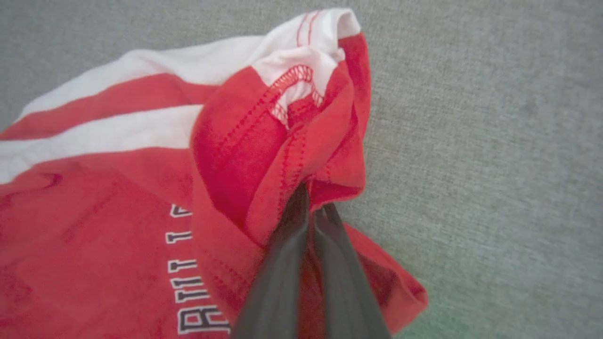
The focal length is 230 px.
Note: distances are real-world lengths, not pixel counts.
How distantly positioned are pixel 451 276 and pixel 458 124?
0.201 feet

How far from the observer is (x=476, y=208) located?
0.090 metres

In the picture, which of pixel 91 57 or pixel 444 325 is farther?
pixel 91 57

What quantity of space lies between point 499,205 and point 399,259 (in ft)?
0.146

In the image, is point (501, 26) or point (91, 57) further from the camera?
point (91, 57)

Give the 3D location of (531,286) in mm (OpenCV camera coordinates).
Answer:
(89, 46, 85)

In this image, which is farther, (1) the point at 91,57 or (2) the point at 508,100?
(1) the point at 91,57

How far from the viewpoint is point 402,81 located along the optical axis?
99mm

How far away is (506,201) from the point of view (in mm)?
89

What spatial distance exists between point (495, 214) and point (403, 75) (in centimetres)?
6.7

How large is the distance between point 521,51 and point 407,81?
48mm

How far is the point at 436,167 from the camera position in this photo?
0.094 metres

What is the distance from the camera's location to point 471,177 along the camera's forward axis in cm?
9.2

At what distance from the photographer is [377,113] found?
99mm

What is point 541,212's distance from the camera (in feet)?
0.284

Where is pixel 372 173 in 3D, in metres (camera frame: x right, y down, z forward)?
(0.030, 0.003, 0.098)

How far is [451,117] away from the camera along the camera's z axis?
3.72 inches

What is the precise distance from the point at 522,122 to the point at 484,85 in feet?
0.069

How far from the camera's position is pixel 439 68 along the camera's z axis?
3.82 inches

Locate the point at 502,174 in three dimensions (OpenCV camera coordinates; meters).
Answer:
(0.080, 0.003, 0.090)
